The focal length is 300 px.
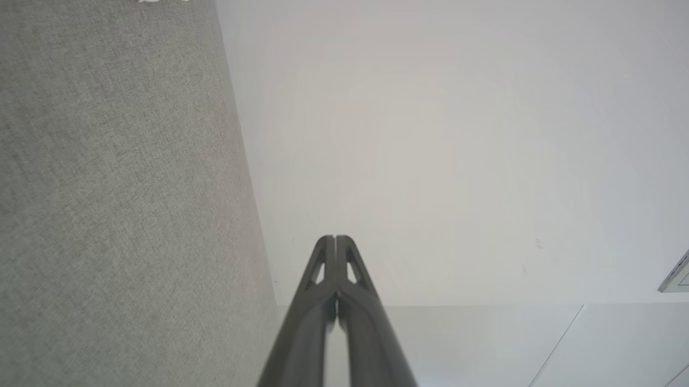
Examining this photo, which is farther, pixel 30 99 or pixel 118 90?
pixel 118 90

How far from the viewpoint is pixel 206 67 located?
0.934 feet

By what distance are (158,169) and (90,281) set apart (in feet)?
0.269

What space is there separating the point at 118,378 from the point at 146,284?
5.5 centimetres

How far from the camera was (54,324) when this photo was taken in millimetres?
132

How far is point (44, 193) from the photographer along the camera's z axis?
127 millimetres

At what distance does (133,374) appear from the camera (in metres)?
0.182

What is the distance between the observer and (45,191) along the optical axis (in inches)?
5.02

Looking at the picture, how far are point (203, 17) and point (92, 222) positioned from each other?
228 mm

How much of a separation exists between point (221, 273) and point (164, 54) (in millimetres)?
204

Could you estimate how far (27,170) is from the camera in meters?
0.119

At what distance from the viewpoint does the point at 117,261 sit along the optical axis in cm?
16.8

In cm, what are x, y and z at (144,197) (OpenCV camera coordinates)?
(-12.9, 0.3, 18.9)

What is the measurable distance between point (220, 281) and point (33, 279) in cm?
18.2

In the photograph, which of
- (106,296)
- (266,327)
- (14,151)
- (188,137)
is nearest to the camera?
(14,151)

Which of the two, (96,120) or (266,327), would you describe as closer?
(96,120)

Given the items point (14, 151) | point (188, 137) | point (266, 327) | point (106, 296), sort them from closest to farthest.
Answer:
point (14, 151)
point (106, 296)
point (188, 137)
point (266, 327)

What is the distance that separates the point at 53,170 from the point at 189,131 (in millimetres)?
122

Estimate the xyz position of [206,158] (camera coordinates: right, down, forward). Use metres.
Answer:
(-0.128, -0.032, 0.274)

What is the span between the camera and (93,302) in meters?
0.153

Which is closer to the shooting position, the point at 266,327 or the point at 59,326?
the point at 59,326

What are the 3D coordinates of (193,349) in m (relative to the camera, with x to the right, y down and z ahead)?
(-0.127, 0.131, 0.245)

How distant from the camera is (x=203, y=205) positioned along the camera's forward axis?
267 mm
